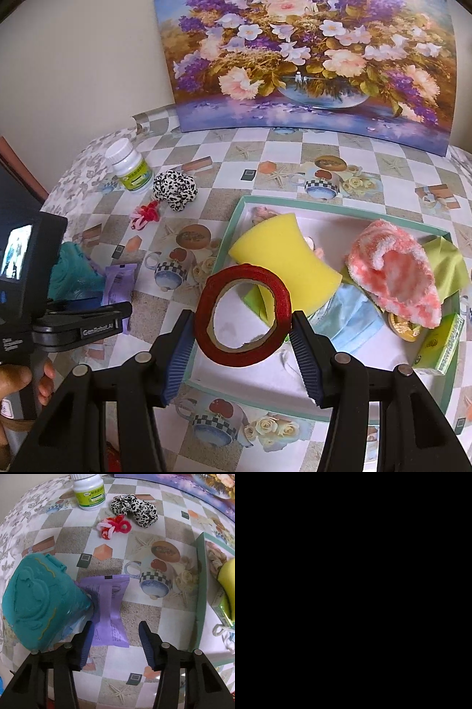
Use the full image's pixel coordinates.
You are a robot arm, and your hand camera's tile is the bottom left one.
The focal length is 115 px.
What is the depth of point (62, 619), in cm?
8.1
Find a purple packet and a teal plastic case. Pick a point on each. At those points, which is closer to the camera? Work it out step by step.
Purple packet: at (110, 600), depth ≈ 12.3 cm
Teal plastic case: at (41, 600), depth ≈ 7.5 cm
Compare the depths: 7.5 < 12.3
Answer: teal plastic case
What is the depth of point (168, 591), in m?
0.160
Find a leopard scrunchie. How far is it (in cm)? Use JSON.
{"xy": [134, 508], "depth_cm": 15.3}
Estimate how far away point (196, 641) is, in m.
0.124
